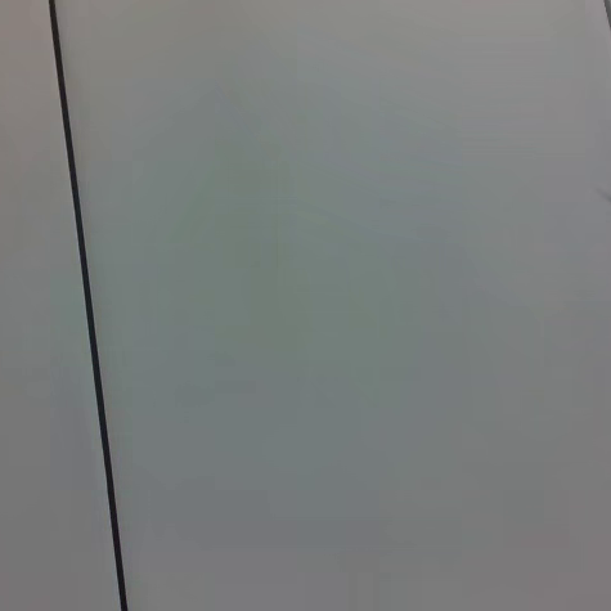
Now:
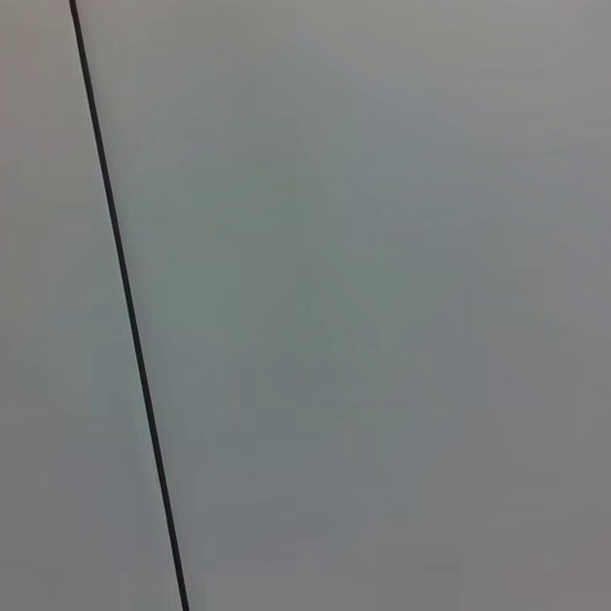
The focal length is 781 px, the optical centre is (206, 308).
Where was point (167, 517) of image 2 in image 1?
[108, 483]
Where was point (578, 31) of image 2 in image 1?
[538, 37]
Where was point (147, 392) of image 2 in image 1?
[96, 360]
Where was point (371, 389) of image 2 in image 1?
[315, 370]
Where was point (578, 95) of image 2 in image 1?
[533, 99]
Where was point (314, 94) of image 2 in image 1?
[280, 79]
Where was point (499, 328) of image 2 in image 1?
[442, 319]
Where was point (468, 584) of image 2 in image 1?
[394, 562]
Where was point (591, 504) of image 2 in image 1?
[516, 493]
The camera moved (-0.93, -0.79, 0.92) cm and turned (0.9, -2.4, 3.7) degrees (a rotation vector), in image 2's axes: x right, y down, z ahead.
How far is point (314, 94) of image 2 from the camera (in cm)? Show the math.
Match in image 1: (280, 79)
Lens distortion: small
Without the rotation = (280, 79) rotated by (-0.9, 2.4, -3.7) degrees = (298, 86)
Parallax in x = 298 − 314 = -16 px
Pixels from centre = 298 − 206 = 92 px
Depth = (focal length × move right − pixels from centre × move ahead) / parallax = (781 × (-0.93) − 92 × 0.92) / (-16) = (-726.33 − 84.64) / (-16) = -810.97 / (-16) = 50.7 cm
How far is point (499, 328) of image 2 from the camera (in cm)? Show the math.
Match in image 1: (442, 319)
Lens distortion: small
Without the rotation = (442, 319) rotated by (-0.9, 2.4, -3.7) degrees = (479, 315)
Parallax in x = 479 − 499 = -20 px
Pixels from centre = 479 − 206 = 273 px
Depth = (focal length × move right − pixels from centre × move ahead) / parallax = (781 × (-0.93) − 273 × 0.92) / (-20) = (-726.33 − 251.16) / (-20) = -977.49 / (-20) = 48.9 cm
